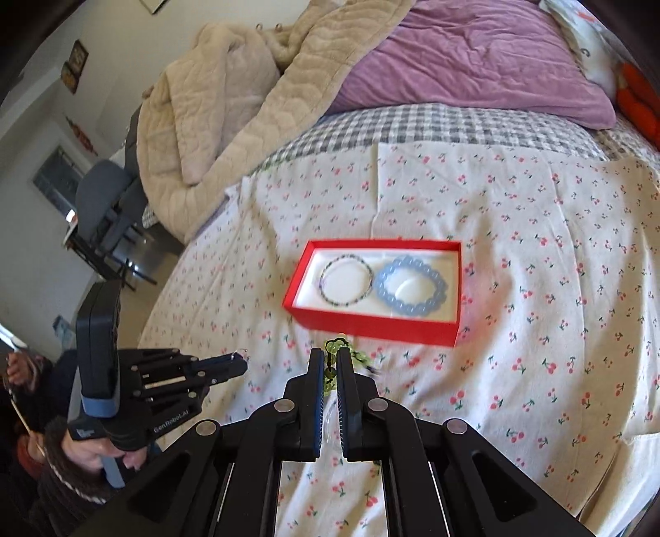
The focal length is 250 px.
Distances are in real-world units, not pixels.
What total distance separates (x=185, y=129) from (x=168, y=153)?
5.43 inches

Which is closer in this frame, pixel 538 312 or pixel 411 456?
pixel 411 456

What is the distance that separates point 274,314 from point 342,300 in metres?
0.109

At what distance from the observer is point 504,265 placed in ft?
0.775

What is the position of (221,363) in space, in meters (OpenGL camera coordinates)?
(-0.101, -0.067, -0.211)

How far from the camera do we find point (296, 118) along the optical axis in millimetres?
521

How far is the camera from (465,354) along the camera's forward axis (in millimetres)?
219

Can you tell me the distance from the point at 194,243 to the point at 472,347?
0.584 m

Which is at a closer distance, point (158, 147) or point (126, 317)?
point (158, 147)

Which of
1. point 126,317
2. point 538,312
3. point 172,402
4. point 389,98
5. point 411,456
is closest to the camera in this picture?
point 411,456

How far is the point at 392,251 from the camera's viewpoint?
0.885 ft

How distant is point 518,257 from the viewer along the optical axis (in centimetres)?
23.5

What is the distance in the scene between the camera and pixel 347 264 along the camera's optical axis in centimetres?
29.1

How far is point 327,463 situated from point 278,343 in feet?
0.516

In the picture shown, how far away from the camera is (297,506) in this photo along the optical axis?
0.195 meters

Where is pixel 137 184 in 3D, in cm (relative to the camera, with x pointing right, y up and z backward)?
(-98.9, 54.3, -93.6)

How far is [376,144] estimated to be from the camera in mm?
372
